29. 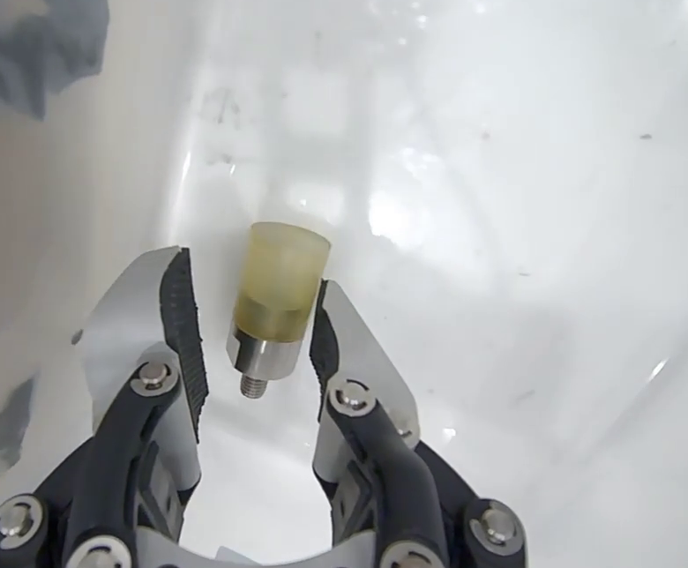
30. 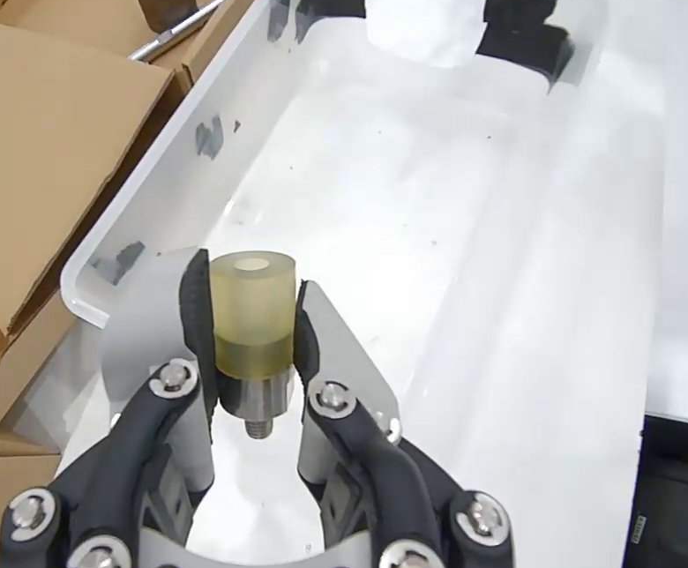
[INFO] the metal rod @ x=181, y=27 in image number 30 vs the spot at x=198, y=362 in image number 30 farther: the metal rod @ x=181, y=27 in image number 30
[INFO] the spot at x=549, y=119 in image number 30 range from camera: 14.0 inches
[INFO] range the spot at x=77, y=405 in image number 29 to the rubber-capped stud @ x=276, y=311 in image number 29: 3.1 inches
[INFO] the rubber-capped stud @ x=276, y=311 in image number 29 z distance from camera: 4.9 inches
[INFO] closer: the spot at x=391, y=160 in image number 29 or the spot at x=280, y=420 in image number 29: the spot at x=391, y=160 in image number 29
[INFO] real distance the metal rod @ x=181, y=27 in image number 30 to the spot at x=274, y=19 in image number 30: 5.0 inches
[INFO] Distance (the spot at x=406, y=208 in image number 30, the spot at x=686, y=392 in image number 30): 38.8 inches
